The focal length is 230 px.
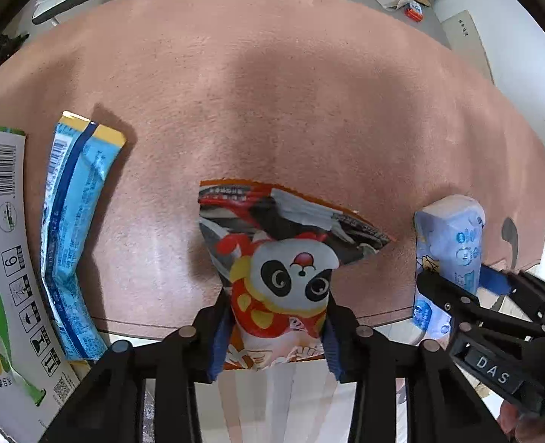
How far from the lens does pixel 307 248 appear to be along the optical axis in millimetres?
82

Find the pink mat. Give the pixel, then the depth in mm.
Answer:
(271, 95), 111 mm

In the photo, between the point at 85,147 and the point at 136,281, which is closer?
the point at 85,147

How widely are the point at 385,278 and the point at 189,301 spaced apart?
4.99 inches

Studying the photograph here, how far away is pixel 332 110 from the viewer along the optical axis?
11.7cm

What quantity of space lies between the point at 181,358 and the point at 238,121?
0.106 meters

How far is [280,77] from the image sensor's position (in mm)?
110

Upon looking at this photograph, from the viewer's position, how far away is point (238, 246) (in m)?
0.083

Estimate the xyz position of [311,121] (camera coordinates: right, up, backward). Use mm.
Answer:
(21, 54, -117)

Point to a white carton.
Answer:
(0, 256)

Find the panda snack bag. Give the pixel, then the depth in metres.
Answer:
(283, 271), 0.083 metres

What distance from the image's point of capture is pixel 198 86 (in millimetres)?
103

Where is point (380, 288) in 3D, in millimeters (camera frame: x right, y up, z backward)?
(74, -46, -143)

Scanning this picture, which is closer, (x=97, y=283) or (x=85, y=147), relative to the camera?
(x=85, y=147)

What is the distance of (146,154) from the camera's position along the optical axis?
10.3cm

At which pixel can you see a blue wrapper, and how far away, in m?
(71, 234), 0.087 m

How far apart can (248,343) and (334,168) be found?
0.098 meters

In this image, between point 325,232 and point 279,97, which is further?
point 279,97

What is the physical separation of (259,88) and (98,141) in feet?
0.289

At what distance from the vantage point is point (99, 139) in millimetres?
88

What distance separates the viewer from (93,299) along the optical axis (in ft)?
0.370
